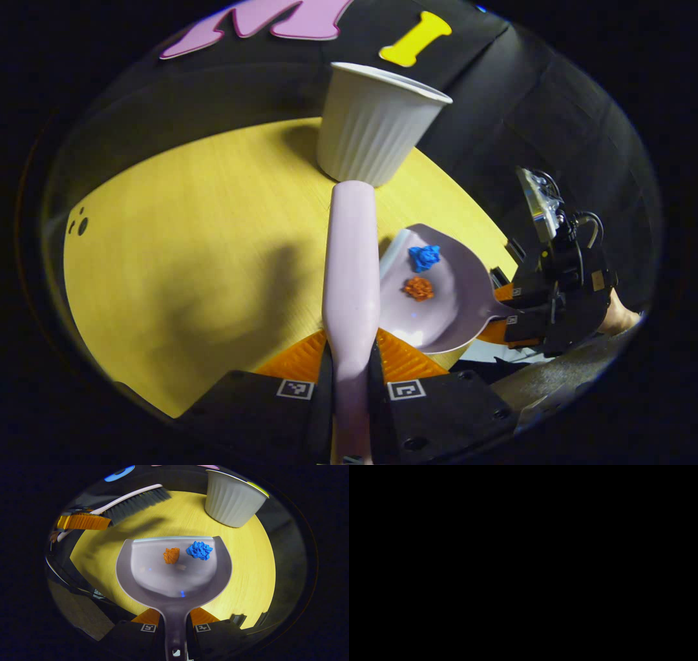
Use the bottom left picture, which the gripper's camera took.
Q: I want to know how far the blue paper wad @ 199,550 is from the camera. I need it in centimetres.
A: approx. 16.9 centimetres
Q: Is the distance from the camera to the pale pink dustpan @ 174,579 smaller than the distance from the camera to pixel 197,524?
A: yes
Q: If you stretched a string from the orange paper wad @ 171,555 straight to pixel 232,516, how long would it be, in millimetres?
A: approx. 229 millimetres
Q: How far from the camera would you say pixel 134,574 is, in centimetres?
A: approx. 17.0 centimetres
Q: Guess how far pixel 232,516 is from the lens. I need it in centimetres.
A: approx. 17.8 centimetres
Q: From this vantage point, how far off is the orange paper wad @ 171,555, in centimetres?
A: approx. 17.6 centimetres
